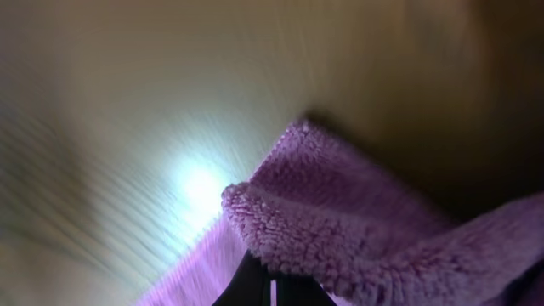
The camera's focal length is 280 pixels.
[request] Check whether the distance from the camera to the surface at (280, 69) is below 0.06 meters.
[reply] no
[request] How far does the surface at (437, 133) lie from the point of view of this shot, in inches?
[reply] approx. 5 inches
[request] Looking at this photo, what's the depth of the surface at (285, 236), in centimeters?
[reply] approx. 8 centimeters
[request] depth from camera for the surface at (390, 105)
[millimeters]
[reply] approx. 117 millimeters
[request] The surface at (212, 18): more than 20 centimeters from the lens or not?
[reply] no
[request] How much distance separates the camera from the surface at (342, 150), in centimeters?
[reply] approx. 12 centimeters
